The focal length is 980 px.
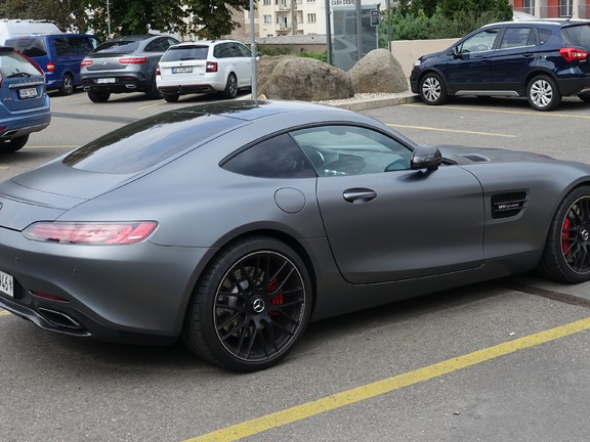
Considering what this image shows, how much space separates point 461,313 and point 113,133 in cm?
244

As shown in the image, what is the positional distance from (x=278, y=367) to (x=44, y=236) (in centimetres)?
139

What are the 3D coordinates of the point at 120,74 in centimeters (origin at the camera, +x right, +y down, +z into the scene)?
(-438, -369, 2470)

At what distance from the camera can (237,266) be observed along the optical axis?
5.03 m

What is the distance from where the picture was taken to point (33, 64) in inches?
547

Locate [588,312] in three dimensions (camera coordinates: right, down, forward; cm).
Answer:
(181, 57, 607)

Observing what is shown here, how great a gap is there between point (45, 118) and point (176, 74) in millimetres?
9296

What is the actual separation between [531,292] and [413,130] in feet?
32.6

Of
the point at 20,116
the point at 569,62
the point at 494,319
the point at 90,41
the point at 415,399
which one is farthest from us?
the point at 90,41

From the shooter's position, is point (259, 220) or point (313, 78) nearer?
point (259, 220)

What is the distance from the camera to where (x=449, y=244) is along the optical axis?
5.95m

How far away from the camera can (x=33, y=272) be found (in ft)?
15.9

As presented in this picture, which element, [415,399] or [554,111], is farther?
[554,111]

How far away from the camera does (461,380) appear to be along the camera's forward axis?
496 cm

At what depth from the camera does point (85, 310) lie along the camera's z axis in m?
4.77

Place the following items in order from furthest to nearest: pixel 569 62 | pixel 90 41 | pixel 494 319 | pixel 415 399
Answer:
pixel 90 41, pixel 569 62, pixel 494 319, pixel 415 399

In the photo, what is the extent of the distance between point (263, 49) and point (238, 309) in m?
34.6

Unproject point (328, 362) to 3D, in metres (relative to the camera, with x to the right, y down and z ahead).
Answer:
(0.18, 0.76, 5.29)

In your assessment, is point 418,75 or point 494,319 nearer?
point 494,319

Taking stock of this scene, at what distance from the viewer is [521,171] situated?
20.8 feet

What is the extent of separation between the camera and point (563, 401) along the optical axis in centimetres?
467

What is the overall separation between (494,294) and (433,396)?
76.5 inches

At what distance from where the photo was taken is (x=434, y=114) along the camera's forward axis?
60.0 ft
